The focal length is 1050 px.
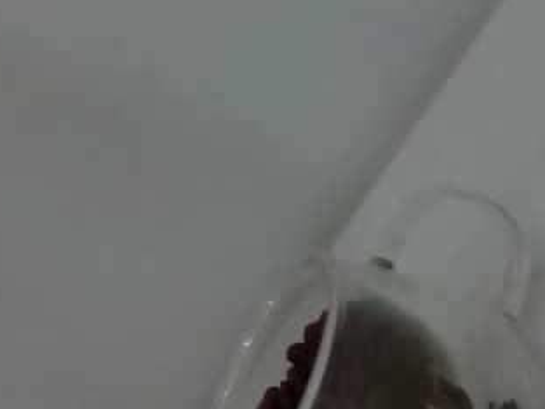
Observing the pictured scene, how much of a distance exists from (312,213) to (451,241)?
16.0 cm

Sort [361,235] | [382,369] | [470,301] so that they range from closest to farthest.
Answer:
[382,369] < [470,301] < [361,235]

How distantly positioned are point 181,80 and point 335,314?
0.275 m

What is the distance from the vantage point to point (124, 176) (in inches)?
21.36

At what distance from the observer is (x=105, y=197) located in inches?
21.58

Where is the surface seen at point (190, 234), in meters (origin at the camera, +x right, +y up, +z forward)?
(-0.044, -0.016, 0.558)

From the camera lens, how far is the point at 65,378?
1.985 ft

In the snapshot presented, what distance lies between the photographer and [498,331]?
0.329m

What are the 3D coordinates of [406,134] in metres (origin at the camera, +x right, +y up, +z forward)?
(0.067, 0.035, 0.532)

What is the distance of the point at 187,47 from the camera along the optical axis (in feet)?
1.674

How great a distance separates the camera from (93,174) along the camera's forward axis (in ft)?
1.778

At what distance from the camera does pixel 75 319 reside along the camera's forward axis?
0.585 metres

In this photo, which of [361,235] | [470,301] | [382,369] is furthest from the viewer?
[361,235]

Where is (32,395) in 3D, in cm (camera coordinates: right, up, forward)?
(-14.0, -11.2, 61.2)

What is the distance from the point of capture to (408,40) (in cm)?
50.8

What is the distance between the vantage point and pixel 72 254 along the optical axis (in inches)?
22.23

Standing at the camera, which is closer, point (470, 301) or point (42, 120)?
point (470, 301)

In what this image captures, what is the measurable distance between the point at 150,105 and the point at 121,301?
12.0 cm

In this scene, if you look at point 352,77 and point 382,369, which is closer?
point 382,369

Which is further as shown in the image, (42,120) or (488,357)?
(42,120)

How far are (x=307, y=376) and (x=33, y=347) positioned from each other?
0.329 metres

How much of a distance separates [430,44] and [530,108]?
125 millimetres

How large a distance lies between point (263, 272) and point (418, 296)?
0.600ft
